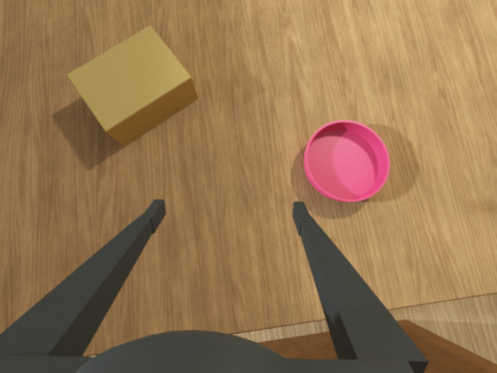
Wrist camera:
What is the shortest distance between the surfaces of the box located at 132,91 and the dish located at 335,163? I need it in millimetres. 143
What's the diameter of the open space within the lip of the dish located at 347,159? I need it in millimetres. 89
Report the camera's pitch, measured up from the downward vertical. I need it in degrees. 12
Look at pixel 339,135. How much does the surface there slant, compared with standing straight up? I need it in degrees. 90
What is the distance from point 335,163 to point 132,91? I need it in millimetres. 235
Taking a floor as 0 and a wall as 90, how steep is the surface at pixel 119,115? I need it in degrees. 0
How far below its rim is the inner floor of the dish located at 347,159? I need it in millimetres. 16
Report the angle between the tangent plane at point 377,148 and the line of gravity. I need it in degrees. 9
